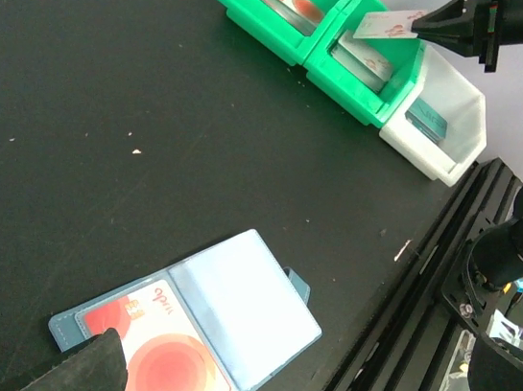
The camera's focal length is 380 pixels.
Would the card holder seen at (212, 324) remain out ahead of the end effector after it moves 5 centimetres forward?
Yep
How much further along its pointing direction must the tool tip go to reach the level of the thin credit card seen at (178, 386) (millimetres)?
The approach-axis offset between the TCP and the thin credit card seen at (178, 386) is 87 millimetres.
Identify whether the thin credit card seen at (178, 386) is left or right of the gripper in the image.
To center on the thin credit card seen at (178, 386), the arm must translate left.
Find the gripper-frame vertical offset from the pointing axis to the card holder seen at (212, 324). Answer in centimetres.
The TCP, moving up or down in the gripper frame to center on the card holder seen at (212, 324), needs to go 9.7 centimetres down.
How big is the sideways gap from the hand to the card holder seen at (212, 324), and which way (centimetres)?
In the left-right direction, the card holder seen at (212, 324) is displaced from the claw by 5.8 centimetres left.
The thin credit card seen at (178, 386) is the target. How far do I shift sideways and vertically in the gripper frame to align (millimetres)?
To line the gripper up with the thin credit card seen at (178, 386) in its own frame, it should move 72 millimetres left and 112 millimetres down.
